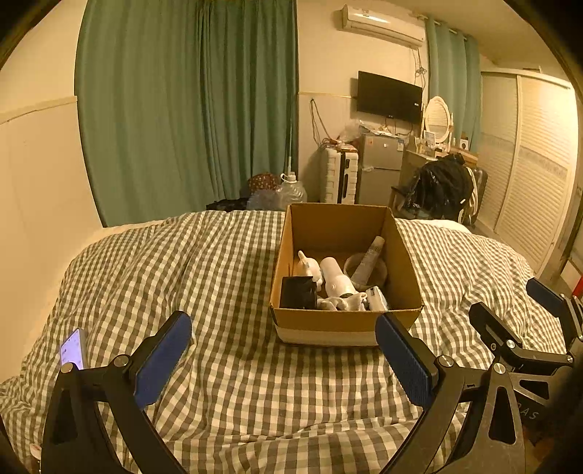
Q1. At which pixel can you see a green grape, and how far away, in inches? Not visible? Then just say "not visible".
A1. not visible

Q2. Find the white suitcase and give the pixel. Not visible? Then just say "not visible".
A2. <339, 175>

Q3. Is a checked bed cover in the frame? True or false?
A3. true

Q4. Depth to the open cardboard box, please. I need it in inches. Not visible? Then just say "not visible".
A4. I'd say 9.7 inches.

